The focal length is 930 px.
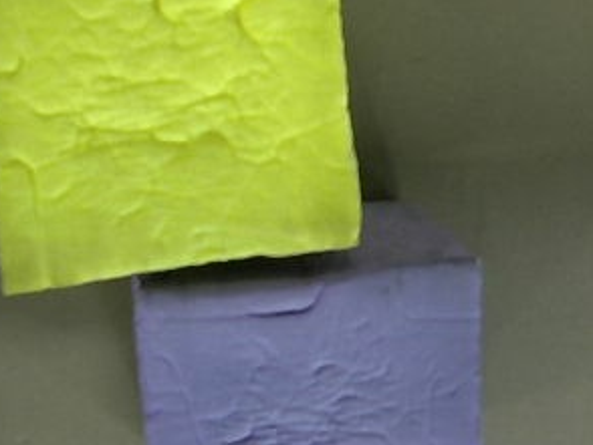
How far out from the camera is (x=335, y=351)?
16.8 cm

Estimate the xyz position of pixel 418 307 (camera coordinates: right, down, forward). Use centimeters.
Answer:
(2.2, 1.5, 16.9)

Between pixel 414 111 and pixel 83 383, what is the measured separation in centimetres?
10.1

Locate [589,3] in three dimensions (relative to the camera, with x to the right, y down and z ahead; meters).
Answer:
(0.071, -0.053, 0.223)

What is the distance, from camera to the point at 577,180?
0.231 m

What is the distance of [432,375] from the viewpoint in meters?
0.172

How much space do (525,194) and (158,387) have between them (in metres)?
0.110

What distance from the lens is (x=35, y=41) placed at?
149 mm

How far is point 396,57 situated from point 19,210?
0.101 metres

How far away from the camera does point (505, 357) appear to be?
0.237 metres

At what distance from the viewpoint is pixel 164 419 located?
166 millimetres

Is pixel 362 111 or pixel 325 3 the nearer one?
pixel 325 3

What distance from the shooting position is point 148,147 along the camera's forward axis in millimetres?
156

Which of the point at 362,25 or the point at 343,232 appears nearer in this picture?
the point at 343,232

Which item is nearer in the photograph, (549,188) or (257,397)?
(257,397)

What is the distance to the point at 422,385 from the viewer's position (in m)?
0.172

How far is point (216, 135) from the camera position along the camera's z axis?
15.8 cm

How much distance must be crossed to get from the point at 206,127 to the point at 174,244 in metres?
0.021

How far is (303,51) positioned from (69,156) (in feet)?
0.140

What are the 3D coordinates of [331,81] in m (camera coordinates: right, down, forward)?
(0.006, -0.024, 0.158)
